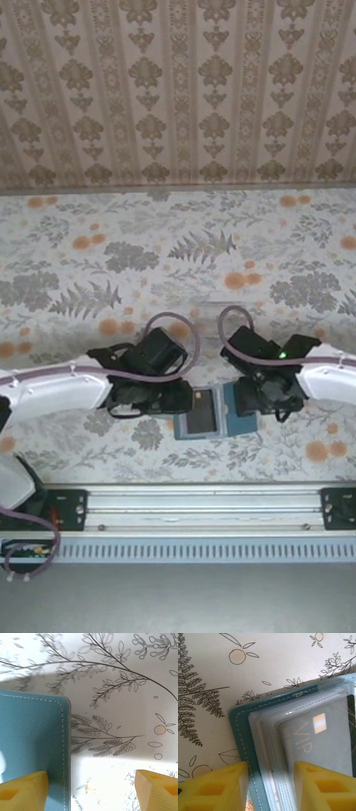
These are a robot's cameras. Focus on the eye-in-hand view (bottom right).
Input: Ignoring left-right and up-down, how far ahead of the fingers along the approach axis is the greyish credit card @ (323, 737)?
Output: roughly 0.015 metres
Input: I need to point straight at the greyish credit card @ (323, 737). How much left/right, how much up/down?
Output: 0.032 metres right / 0.010 metres up
